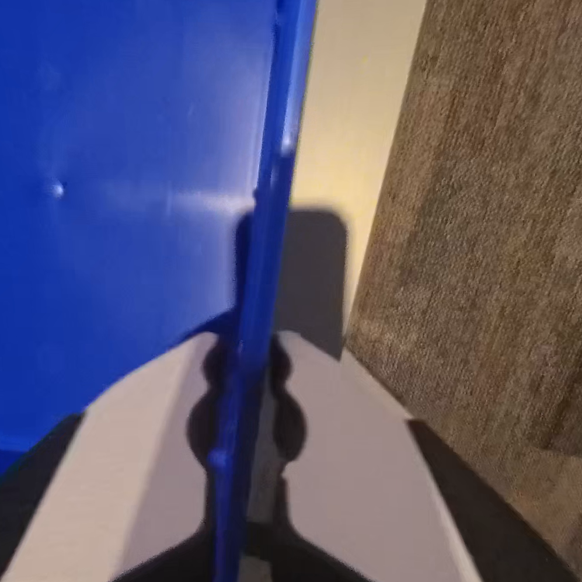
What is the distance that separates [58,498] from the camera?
68 mm

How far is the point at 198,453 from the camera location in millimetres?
96

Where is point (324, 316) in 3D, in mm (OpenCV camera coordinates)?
(13, 14, 212)

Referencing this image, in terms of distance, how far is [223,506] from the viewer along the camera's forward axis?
4.95 inches

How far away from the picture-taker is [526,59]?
2.996ft

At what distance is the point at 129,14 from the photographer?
0.651ft

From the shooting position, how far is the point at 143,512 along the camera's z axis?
0.067m

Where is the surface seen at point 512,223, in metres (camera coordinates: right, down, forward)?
(0.394, -0.106, 0.940)

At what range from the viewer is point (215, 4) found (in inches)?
7.76

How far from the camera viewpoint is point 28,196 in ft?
0.672

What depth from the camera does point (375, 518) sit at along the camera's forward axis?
7.0 centimetres
